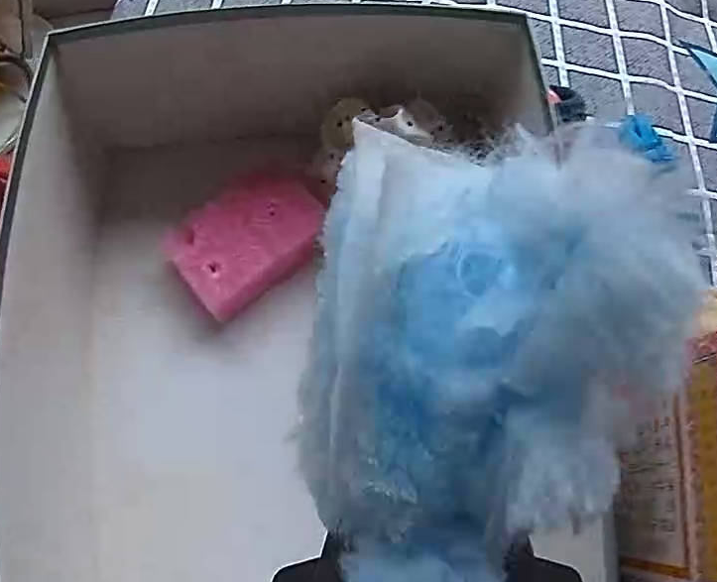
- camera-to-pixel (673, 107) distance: 14 inches
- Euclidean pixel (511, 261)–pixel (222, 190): 10 inches
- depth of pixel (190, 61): 10 inches
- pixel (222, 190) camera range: 12 inches
